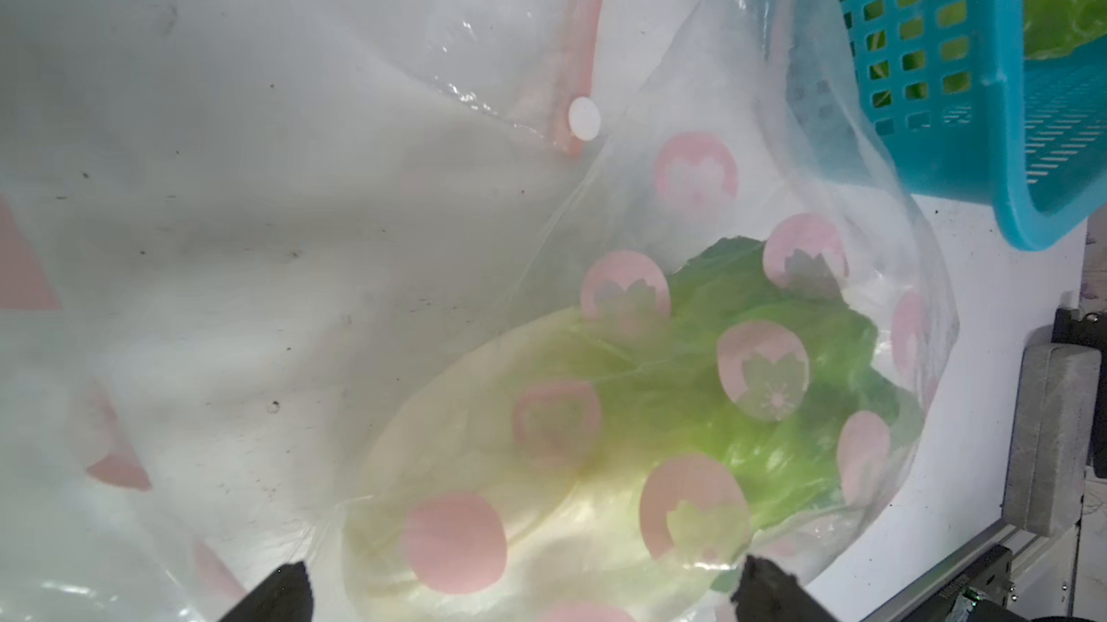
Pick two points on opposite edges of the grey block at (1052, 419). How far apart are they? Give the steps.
Physical size: about 16.9 cm
Edge pixels: (1036, 536), (1064, 343)
Apparent size = sqrt((1064 - 1036)^2 + (536 - 343)^2) = 195 px
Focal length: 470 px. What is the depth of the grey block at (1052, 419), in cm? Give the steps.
Distance from the camera = focal length * physical size / apparent size = 470 * 16.9 / 195 = 40.7 cm
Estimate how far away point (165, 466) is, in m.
0.14
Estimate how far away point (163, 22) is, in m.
0.13
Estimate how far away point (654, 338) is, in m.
0.13
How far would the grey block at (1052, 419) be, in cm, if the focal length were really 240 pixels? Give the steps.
Distance from the camera = focal length * physical size / apparent size = 240 * 16.9 / 195 = 20.8 cm
